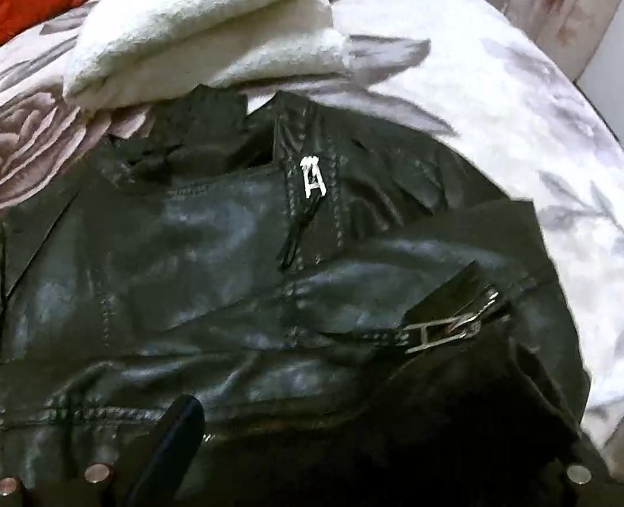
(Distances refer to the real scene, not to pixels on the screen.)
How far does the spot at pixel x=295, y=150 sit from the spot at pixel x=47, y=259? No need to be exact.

208 millimetres

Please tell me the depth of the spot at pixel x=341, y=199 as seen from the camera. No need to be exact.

241 millimetres

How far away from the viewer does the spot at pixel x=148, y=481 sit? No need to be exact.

68 millimetres

